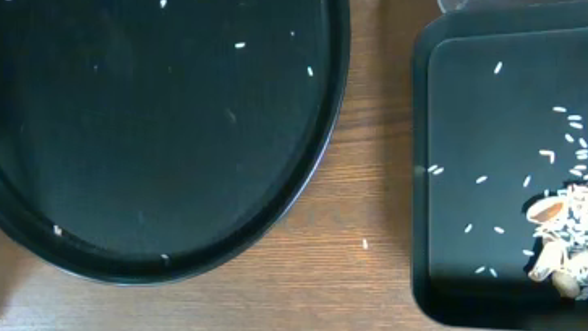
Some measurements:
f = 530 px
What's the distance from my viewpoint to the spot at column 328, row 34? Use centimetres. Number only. 36.6
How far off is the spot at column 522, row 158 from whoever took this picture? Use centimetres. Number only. 34.6
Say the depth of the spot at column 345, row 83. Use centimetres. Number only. 34.9
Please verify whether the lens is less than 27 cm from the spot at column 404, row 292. no
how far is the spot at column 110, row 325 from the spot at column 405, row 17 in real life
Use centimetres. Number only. 33.8
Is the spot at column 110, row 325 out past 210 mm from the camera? yes
